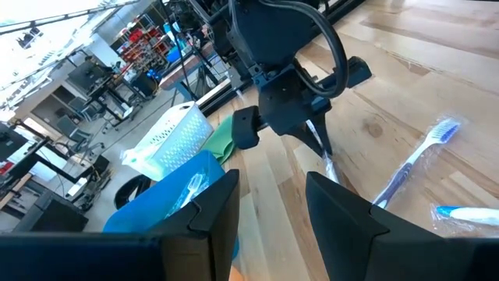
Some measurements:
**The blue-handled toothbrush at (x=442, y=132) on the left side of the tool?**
No.

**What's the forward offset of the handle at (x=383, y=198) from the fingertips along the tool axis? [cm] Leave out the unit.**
12.6

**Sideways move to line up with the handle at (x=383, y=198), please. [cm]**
12.6 right

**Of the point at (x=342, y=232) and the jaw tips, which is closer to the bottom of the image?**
The point at (x=342, y=232).

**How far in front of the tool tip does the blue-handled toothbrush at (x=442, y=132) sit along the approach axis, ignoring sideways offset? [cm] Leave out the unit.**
15.7

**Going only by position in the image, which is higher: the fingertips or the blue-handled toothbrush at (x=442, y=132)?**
The blue-handled toothbrush at (x=442, y=132).

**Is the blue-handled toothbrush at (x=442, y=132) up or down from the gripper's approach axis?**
down

